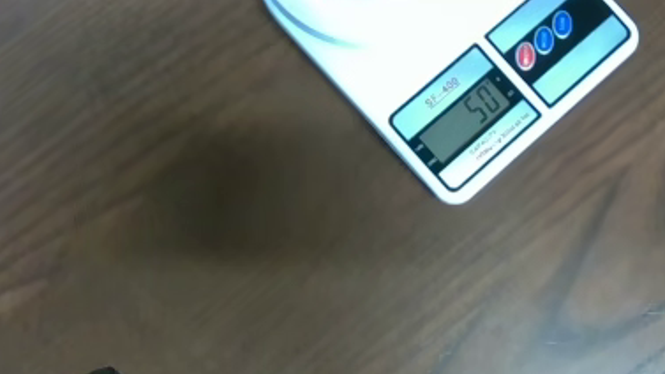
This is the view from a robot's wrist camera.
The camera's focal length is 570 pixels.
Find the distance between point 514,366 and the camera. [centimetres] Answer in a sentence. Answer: In camera coordinates, point 514,366 has a depth of 29.4 centimetres.
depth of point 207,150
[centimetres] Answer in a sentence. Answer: From the viewpoint of this photo, point 207,150 is 35.1 centimetres away.
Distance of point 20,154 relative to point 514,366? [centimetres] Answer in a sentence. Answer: The real-world distance between point 514,366 and point 20,154 is approximately 31.2 centimetres.
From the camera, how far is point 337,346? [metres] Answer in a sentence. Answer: Along the camera's viewing axis, point 337,346 is 0.312 metres out.
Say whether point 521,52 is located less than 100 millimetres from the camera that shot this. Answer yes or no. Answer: No
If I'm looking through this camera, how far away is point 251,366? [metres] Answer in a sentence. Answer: The depth of point 251,366 is 0.317 metres.
